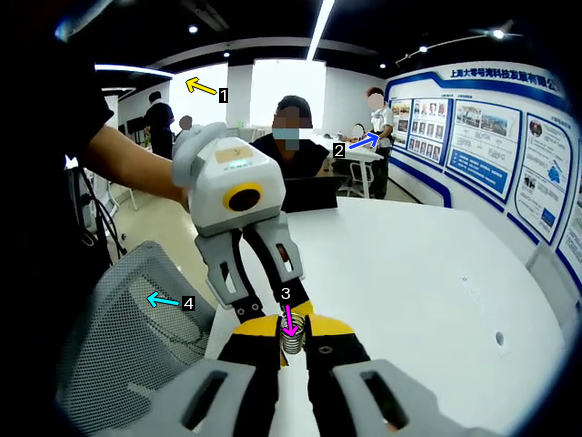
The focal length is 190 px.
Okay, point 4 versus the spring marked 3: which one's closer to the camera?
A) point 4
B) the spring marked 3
B) the spring marked 3
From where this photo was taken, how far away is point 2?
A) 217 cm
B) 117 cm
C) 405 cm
A) 217 cm
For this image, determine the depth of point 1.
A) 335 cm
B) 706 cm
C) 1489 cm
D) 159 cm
A) 335 cm
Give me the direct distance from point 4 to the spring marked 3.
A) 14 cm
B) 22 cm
B) 22 cm
